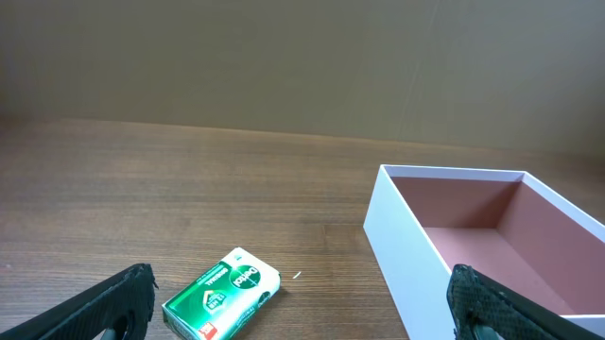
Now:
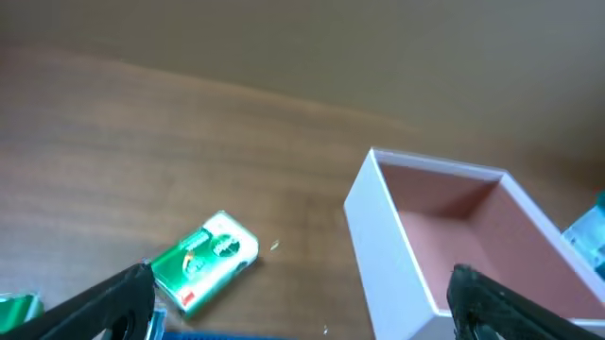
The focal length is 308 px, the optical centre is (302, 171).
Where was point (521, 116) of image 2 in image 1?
[530, 122]
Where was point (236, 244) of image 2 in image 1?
[257, 273]
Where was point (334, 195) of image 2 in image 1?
[351, 220]
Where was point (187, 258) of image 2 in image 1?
[207, 293]
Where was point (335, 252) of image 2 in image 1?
[361, 275]
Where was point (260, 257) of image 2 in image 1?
[283, 287]
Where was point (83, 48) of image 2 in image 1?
[100, 115]
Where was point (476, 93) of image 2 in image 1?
[479, 105]
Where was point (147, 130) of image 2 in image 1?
[161, 179]
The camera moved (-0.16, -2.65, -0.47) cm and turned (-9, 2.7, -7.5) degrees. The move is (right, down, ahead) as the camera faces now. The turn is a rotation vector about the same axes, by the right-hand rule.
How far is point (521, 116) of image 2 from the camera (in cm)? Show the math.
Match in image 1: (530, 122)
Lens distortion: small
With the camera's turn undone = (530, 122) rotated by (9, -2.7, 7.5) degrees = (522, 103)
Disparity in y = 103 - 116 = -13 px
Pixels from centre = 103 - 171 = -68 px
Depth = (focal length * move down - pixels from centre * move ahead) / disparity = (308 * (-2.65) - (-68) * (-0.47)) / (-13) = (-816.2 - 31.96) / (-13) = -848.16 / (-13) = 65.2 cm
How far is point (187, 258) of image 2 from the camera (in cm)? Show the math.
Match in image 1: (207, 293)
Lens distortion: small
With the camera's turn undone = (207, 293) rotated by (9, -2.7, 7.5) degrees = (184, 228)
Disparity in y = 228 - 258 = -30 px
Pixels from centre = 228 - 171 = 57 px
Depth = (focal length * move down - pixels from centre * move ahead) / disparity = (308 * (-2.65) - 57 * (-0.47)) / (-30) = (-816.2 - (-26.79)) / (-30) = -789.41 / (-30) = 26.3 cm
